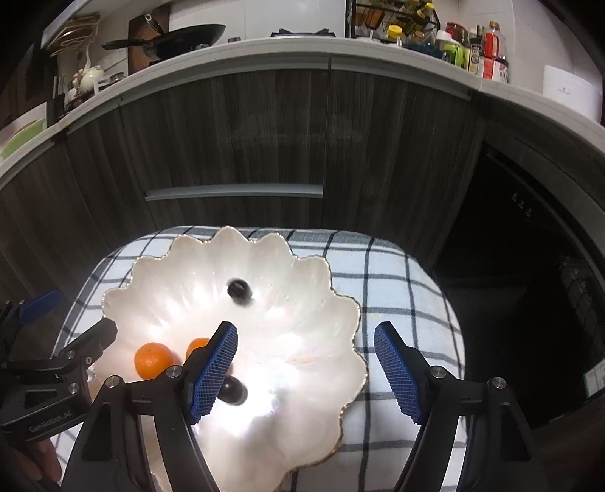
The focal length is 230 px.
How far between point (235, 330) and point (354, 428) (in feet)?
0.529

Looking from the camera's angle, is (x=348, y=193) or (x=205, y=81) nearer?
(x=205, y=81)

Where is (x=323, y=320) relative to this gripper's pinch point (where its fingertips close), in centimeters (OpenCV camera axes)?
(1.6, 2.2, 9.7)

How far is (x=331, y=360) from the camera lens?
0.654 feet

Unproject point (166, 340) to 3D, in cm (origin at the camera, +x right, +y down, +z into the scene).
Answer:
(-16.7, 9.4, 23.2)

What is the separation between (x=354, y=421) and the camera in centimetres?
18.2

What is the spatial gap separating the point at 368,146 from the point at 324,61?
0.773 feet

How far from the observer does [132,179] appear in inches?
22.59

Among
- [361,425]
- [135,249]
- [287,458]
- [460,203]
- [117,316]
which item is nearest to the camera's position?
[287,458]

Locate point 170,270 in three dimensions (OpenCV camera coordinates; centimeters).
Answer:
(-16.9, 1.1, 25.8)

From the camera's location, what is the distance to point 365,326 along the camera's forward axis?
0.850 ft

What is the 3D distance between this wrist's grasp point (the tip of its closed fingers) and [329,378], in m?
0.090

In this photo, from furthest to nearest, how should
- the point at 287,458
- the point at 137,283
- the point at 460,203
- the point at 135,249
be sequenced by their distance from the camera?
the point at 460,203 > the point at 135,249 > the point at 137,283 > the point at 287,458

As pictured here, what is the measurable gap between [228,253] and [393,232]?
1.834 ft

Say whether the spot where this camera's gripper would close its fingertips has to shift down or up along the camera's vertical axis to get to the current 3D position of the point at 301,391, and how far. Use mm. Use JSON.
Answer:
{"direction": "down", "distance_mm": 87}

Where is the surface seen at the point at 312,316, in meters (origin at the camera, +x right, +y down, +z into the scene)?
(0.007, 0.058, 0.236)

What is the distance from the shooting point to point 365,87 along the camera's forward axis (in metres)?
0.400

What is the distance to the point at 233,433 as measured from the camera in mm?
167

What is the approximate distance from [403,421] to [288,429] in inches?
4.40

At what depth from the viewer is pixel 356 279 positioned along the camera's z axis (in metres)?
0.307

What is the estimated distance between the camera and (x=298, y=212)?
658mm

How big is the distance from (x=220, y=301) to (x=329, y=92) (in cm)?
47.5

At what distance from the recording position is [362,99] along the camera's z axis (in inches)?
16.63

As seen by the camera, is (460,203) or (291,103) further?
(460,203)

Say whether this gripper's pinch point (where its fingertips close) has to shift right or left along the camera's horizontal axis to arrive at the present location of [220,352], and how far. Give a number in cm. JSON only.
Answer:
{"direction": "left", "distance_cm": 3.9}

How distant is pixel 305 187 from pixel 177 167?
37.7 centimetres
